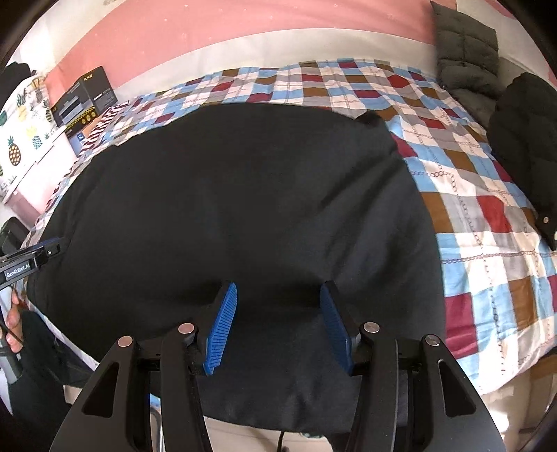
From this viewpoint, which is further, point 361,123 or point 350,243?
point 361,123

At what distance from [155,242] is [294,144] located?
0.463 feet

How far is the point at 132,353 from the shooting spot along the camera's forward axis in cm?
5.5

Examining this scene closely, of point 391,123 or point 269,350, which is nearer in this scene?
point 269,350

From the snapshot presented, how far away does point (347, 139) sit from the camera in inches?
7.11

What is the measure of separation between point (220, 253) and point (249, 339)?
58 millimetres

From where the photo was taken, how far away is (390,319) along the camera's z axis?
113mm

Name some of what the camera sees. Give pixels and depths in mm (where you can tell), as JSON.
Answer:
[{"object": "black puffy jacket", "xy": [526, 146]}, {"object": "black garment", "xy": [243, 194], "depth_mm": 157}, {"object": "grey quilted jacket", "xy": [467, 52]}]

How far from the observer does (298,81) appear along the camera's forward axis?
0.551 metres

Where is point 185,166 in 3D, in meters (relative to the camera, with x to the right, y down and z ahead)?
(-0.085, -0.063, 0.178)

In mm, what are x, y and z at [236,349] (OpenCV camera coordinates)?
(-23, 66, 109)

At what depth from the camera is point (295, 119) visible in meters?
0.200

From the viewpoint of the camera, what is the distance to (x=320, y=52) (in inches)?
23.88

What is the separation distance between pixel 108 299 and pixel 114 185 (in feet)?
0.418

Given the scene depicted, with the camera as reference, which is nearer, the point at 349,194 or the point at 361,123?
the point at 349,194

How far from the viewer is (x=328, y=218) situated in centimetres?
14.4

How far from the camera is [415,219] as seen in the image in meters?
0.145

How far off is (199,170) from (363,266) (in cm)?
15.3
